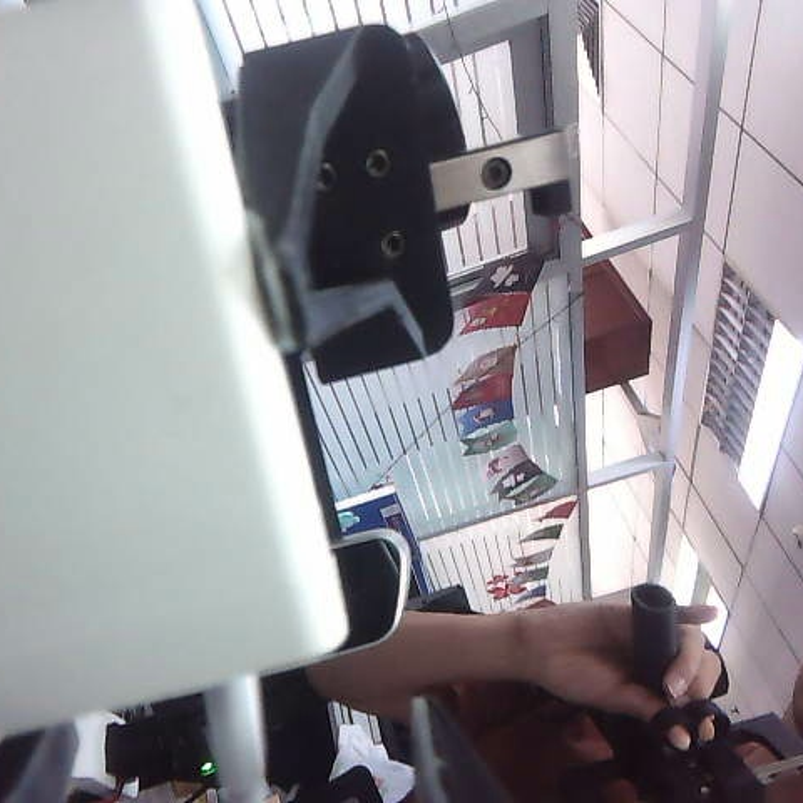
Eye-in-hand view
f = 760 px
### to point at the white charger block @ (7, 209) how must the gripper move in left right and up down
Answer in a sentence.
To line the gripper up with the white charger block @ (7, 209), it should move 0.02 m left and 0.06 m up.

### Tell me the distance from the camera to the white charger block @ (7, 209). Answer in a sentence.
The estimated depth of the white charger block @ (7, 209) from the camera is 0.08 m.

